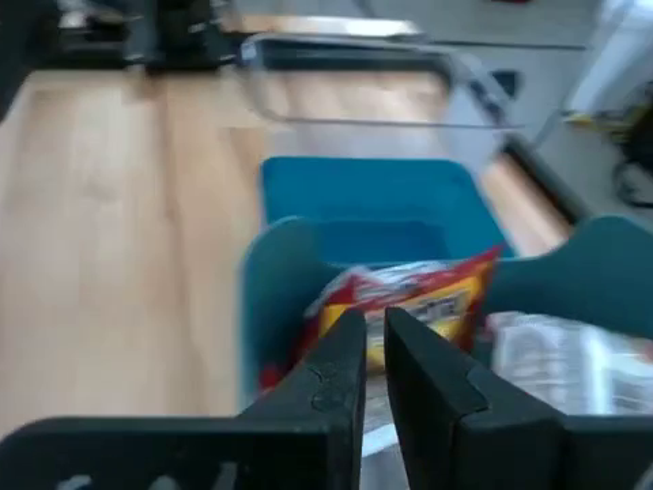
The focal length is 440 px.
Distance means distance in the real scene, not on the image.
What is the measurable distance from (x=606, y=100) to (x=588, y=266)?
101.22 inches

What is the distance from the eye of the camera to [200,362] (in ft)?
0.990

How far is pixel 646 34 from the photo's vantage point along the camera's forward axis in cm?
207.6

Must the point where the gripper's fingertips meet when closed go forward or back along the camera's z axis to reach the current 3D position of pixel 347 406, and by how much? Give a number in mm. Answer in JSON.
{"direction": "back", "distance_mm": 47}

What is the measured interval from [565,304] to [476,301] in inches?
3.91

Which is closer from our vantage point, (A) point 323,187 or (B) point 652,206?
(A) point 323,187

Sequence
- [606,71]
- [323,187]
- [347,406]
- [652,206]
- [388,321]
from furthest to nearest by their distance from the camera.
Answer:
[606,71]
[652,206]
[323,187]
[388,321]
[347,406]

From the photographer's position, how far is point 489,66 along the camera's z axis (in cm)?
265.8

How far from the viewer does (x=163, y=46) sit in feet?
1.773

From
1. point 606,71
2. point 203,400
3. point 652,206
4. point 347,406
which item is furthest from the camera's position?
point 606,71

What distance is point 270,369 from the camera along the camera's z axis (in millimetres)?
262

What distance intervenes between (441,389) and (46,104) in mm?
540

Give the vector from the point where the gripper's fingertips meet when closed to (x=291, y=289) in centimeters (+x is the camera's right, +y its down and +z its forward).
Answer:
(-3.4, 0.7, 15.9)

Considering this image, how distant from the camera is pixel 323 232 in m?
0.400

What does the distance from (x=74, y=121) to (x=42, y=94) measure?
64mm

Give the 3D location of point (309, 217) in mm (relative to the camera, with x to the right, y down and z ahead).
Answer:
(-15, -25, 401)

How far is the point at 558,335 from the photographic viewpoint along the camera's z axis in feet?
0.804

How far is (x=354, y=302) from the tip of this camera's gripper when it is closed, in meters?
0.122

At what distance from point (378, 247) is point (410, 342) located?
1.040ft

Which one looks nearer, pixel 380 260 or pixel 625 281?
pixel 625 281

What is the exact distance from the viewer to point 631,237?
280 mm

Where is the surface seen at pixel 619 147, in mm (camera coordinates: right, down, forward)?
(1486, -493, 2191)

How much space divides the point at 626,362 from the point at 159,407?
27.4 cm

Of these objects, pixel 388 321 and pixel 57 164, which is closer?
pixel 388 321

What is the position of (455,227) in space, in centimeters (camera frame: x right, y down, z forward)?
(11.6, -1.5, 39.5)

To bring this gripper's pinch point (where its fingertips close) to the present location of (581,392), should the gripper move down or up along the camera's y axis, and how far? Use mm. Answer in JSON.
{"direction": "down", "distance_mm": 58}

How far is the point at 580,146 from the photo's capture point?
84.46 inches
